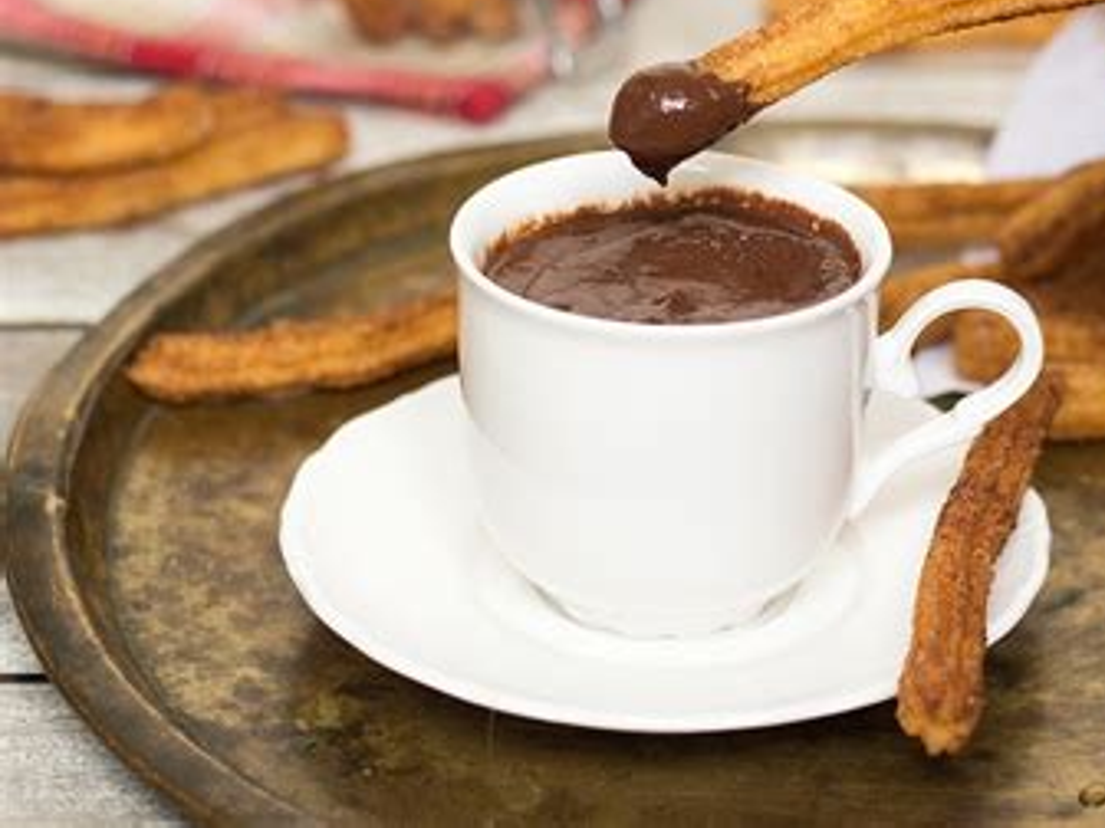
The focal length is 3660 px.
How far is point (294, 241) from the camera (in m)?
0.86
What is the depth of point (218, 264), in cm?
83.7
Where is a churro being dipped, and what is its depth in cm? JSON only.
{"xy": [869, 24], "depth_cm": 70.1}
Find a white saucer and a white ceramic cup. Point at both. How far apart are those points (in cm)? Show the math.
White saucer: at (564, 668), depth ≈ 67.8 cm
White ceramic cup: at (688, 415), depth ≈ 65.9 cm
Difference in the image plane ≈ 5.3 cm
Depth difference = 67.8 − 65.9 = 1.9 cm
Distance = √(difference in the image plane² + depth difference²) = √(5.3² + 1.9²) = 5.6 cm
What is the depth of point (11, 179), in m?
0.93
